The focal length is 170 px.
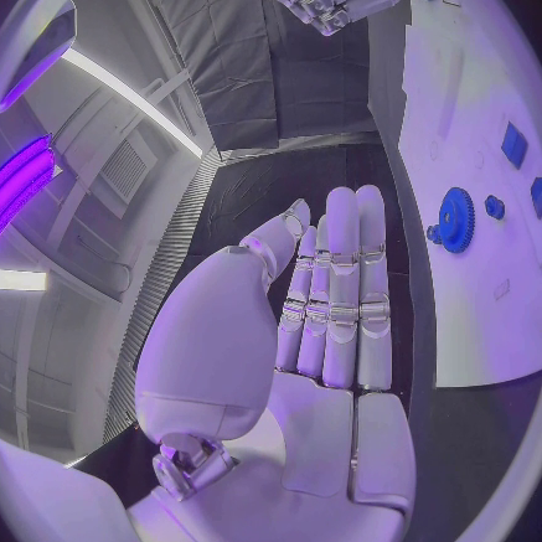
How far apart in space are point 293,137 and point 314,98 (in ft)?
1.075

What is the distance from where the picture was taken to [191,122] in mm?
2326

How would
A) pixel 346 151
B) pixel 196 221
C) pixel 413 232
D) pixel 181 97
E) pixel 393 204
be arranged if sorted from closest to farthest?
pixel 413 232
pixel 393 204
pixel 346 151
pixel 196 221
pixel 181 97

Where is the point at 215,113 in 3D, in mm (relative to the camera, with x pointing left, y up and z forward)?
(447, 1036, 1112)

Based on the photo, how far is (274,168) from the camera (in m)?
1.182

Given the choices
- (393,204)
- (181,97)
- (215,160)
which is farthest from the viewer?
(181,97)

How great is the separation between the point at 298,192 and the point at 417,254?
860 mm

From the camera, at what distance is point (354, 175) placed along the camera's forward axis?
0.911 metres

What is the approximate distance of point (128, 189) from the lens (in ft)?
4.650

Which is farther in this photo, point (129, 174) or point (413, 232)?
point (129, 174)

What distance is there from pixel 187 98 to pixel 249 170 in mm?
2279

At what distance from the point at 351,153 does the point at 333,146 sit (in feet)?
0.503

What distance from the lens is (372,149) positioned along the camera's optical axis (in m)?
0.940

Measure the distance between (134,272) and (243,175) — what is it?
49.55 inches

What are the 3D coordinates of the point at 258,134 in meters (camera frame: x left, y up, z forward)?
(0.097, 0.913, 1.239)

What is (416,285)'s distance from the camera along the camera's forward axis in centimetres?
22.0

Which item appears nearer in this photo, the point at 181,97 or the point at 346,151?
the point at 346,151

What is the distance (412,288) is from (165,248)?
158.7cm

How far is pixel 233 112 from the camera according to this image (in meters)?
1.097

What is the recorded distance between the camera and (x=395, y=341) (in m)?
0.539

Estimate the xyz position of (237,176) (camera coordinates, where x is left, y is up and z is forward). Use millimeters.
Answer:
(274, 628, 1303)

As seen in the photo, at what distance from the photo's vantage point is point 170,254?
1.233 m
